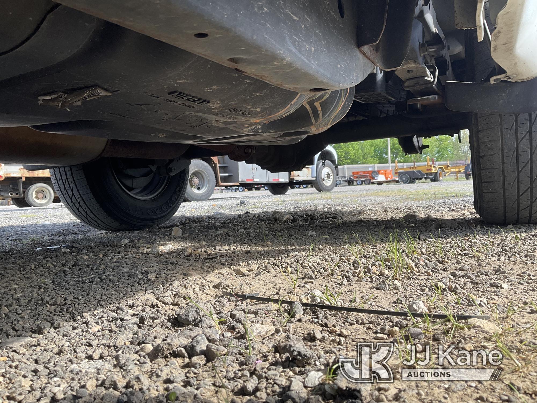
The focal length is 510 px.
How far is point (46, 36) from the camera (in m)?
0.681
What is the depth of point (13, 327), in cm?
80.9
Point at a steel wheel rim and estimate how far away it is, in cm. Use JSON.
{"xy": [146, 180], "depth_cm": 156.3}
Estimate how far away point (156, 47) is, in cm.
72.6
